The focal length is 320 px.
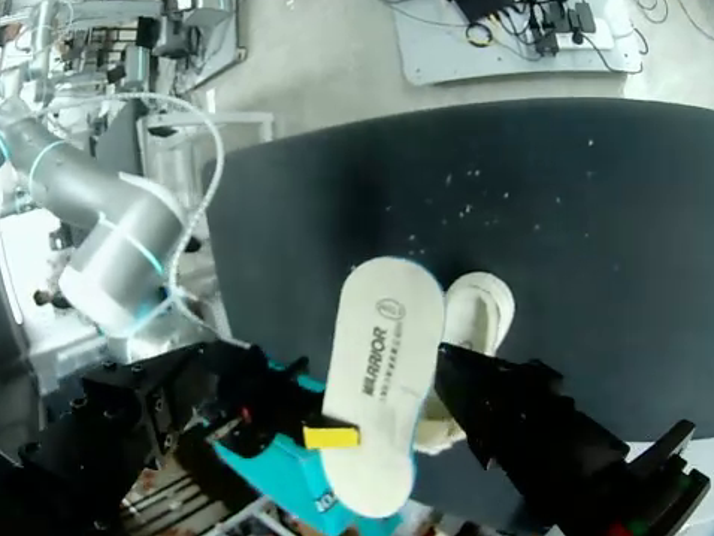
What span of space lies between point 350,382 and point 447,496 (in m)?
0.47

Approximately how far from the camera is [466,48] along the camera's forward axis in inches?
29.62

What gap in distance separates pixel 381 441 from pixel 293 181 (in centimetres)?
36.6

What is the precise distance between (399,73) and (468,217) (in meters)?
0.92

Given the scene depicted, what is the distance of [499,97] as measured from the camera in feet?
2.61

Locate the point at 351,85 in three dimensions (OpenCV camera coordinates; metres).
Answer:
(-0.005, -0.720, 1.109)

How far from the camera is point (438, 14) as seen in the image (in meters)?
0.75

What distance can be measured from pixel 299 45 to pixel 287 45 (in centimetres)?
8.8

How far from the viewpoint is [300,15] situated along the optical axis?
3.648ft

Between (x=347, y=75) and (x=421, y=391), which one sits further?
(x=347, y=75)

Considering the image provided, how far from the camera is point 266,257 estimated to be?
0.54 metres

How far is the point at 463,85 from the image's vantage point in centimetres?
85.2

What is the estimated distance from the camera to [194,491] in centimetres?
212.2

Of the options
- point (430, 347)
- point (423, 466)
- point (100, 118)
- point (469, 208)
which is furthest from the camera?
point (100, 118)

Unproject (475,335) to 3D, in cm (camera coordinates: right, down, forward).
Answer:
(13.5, 7.7, 33.6)

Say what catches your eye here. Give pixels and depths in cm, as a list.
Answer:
- shoe (468, 323): 33.7 cm
- insole (378, 382): 19.0 cm

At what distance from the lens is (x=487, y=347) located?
289mm

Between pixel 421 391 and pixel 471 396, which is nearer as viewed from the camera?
pixel 471 396
